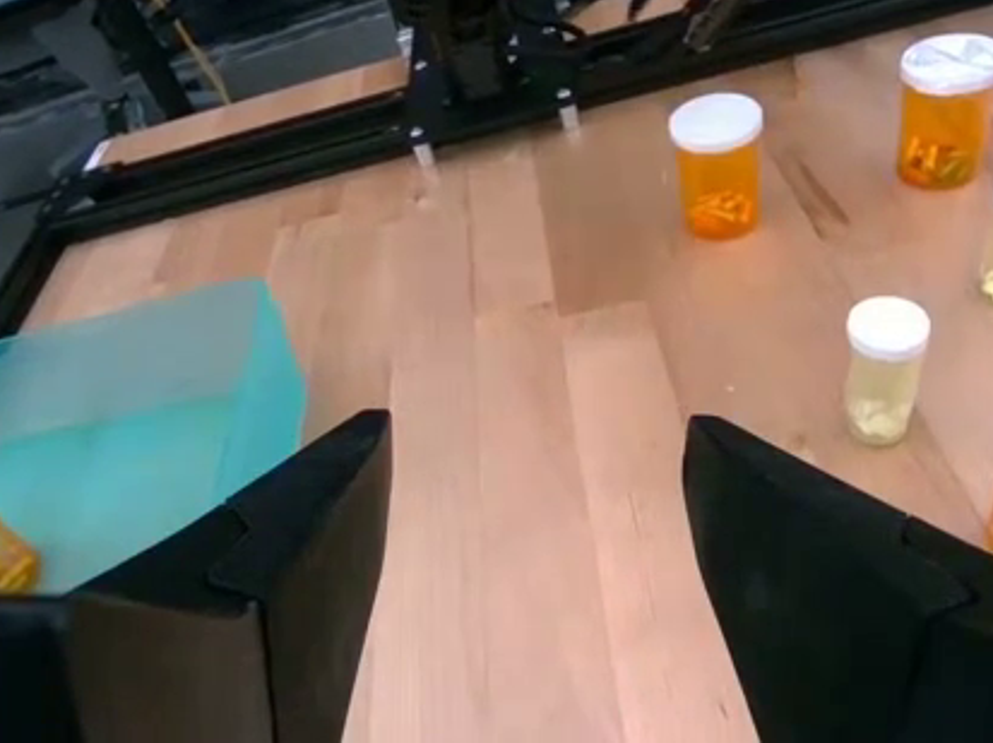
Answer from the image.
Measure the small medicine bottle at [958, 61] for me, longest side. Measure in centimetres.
7.5 centimetres
